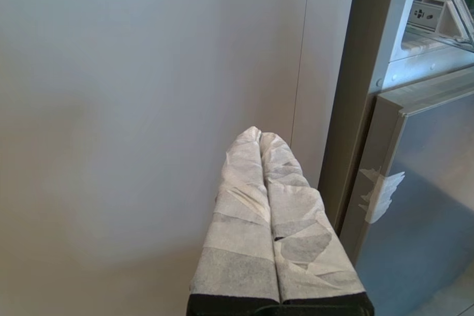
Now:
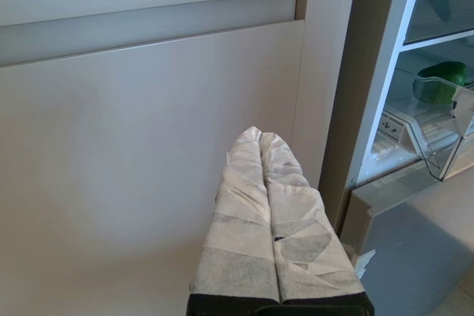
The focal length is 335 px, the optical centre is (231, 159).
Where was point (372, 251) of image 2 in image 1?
[401, 174]
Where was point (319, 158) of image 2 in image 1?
[339, 44]
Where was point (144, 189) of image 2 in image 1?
[108, 29]
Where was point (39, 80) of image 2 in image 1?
out of view
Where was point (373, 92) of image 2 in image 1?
out of view
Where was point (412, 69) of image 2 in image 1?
out of view
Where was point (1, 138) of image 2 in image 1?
out of view
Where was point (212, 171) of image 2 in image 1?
[203, 24]
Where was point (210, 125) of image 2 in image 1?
out of view
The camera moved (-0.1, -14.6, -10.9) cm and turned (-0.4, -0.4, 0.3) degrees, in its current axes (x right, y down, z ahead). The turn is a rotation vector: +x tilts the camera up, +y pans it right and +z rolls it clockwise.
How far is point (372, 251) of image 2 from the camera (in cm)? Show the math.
Same point in image 1: (401, 174)
Lens distortion: small
Corrected for the turn = (401, 174) rotated by (0.4, 0.4, -0.3) degrees = (404, 171)
Disparity in y = 171 − 251 = -80 px
Pixels from centre = 171 − 159 = 12 px
Depth = (focal length × move down − pixels from centre × move ahead) ÷ disparity = (335 × (-14.6) − 12 × (-10.9)) ÷ (-80) = (-4891 − (-130.8)) ÷ (-80) = -4760.2 ÷ (-80) = 59.5 cm
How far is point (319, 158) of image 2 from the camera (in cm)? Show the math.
Same point in image 1: (339, 44)
Lens distortion: small
Corrected for the turn = (339, 44) rotated by (0.4, 0.4, -0.3) degrees = (341, 41)
Disparity in y = 41 − 158 = -117 px
Pixels from centre = 41 − 159 = -118 px
Depth = (focal length × move down − pixels from centre × move ahead) ÷ disparity = (335 × (-14.6) − (-118) × (-10.9)) ÷ (-117) = (-4891 − 1286.2) ÷ (-117) = -6177.2 ÷ (-117) = 52.8 cm
